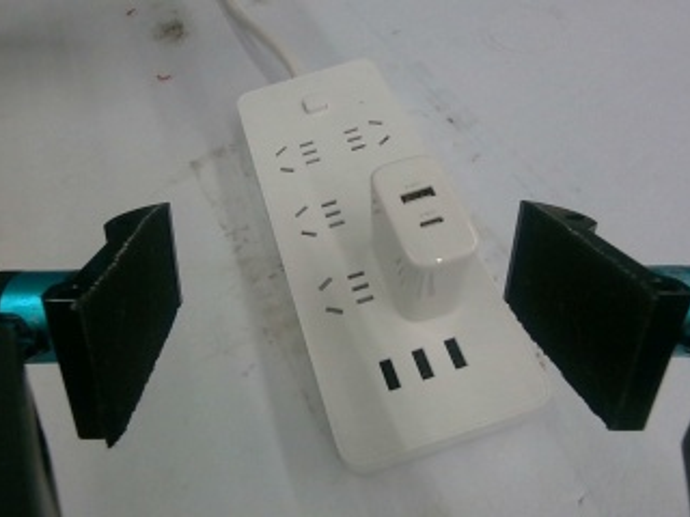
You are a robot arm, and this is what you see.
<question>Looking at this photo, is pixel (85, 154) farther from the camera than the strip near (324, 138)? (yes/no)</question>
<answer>yes</answer>
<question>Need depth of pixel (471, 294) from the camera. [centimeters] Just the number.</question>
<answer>20.5</answer>
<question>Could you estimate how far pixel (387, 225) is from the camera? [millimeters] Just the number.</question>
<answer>175</answer>
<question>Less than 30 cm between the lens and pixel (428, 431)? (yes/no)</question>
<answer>yes</answer>
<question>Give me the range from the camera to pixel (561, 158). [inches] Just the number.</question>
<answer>10.8</answer>
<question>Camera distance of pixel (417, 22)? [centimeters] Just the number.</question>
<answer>34.2</answer>
